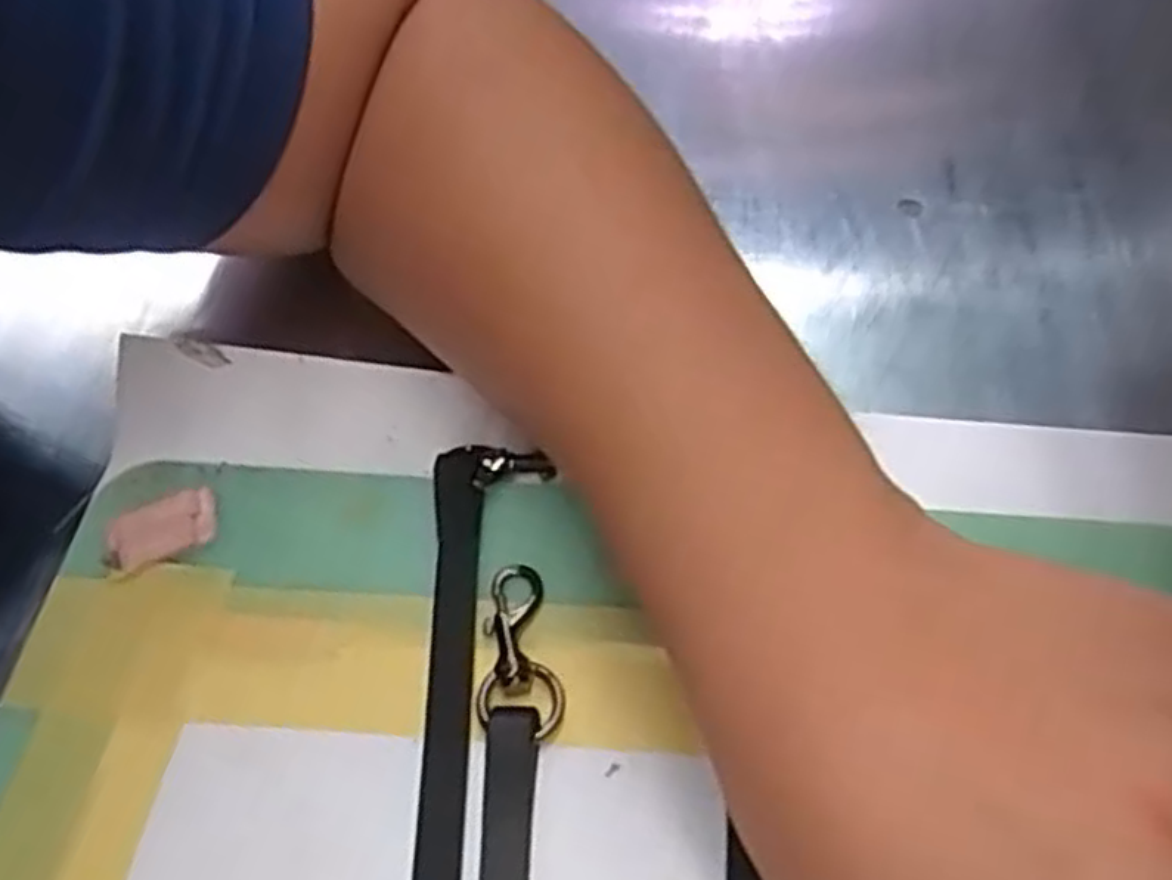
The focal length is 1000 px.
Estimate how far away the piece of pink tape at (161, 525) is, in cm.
30.6
